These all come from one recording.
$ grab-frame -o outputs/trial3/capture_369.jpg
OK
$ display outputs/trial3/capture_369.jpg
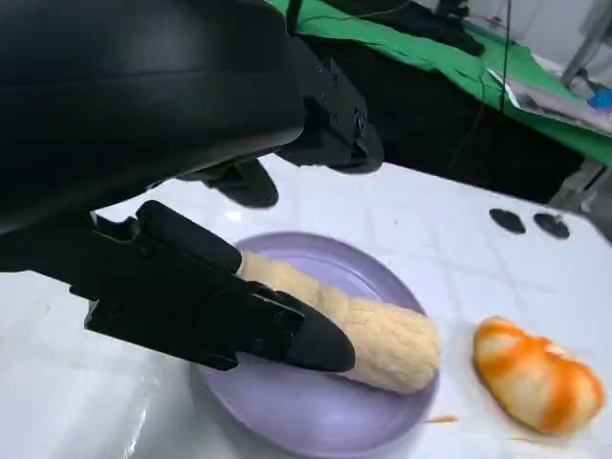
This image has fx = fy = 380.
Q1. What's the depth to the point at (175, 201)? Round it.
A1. ~15 inches

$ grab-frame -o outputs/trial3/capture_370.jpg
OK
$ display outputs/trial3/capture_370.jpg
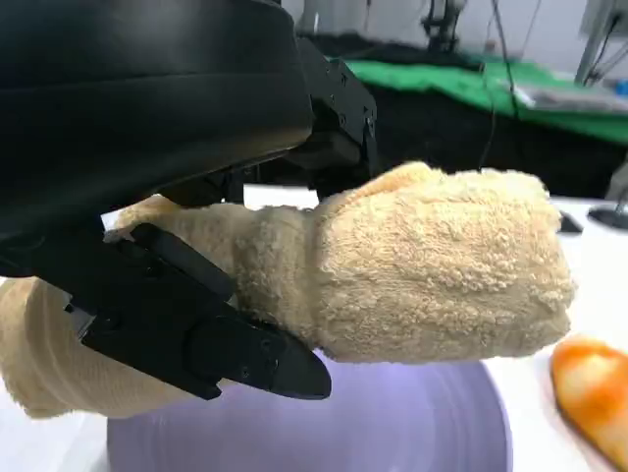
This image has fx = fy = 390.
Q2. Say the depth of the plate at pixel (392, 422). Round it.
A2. ~8 inches

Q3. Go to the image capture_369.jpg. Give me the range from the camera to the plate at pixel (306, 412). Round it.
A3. ~10 inches

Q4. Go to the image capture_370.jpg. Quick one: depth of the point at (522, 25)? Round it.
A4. ~61 inches

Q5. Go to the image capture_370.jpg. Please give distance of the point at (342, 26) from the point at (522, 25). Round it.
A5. ~29 inches

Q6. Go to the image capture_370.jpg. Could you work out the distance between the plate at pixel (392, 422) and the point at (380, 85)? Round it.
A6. ~24 inches

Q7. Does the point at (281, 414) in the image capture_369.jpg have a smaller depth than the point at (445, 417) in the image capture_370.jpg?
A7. no

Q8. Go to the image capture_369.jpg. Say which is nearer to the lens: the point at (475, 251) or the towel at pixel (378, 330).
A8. the towel at pixel (378, 330)

